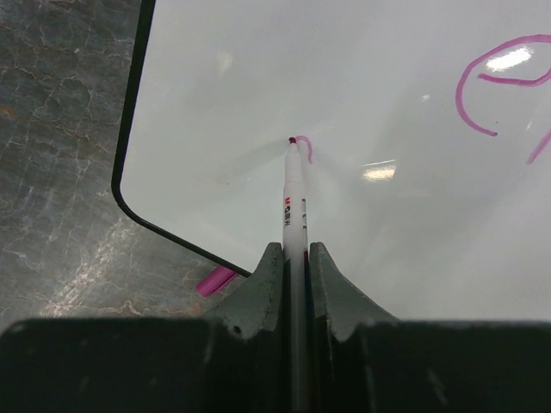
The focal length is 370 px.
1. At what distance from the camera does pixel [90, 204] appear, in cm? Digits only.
27.2
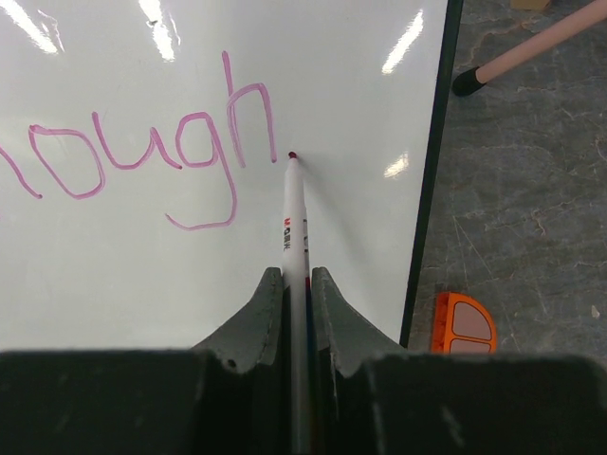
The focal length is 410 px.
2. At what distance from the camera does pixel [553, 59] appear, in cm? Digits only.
37.1
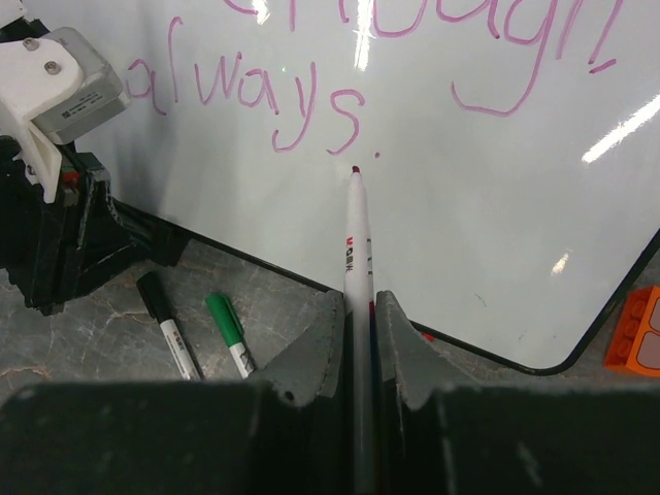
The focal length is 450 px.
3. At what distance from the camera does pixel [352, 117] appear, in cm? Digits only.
25.7
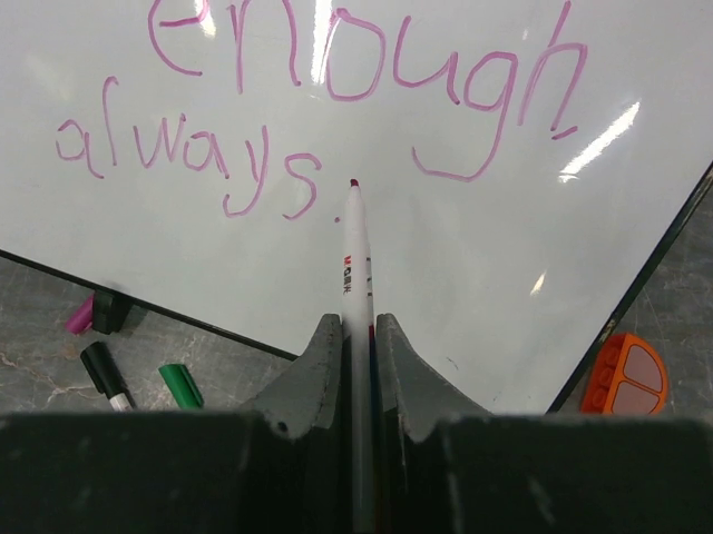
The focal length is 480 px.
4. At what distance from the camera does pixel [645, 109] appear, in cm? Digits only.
21.1
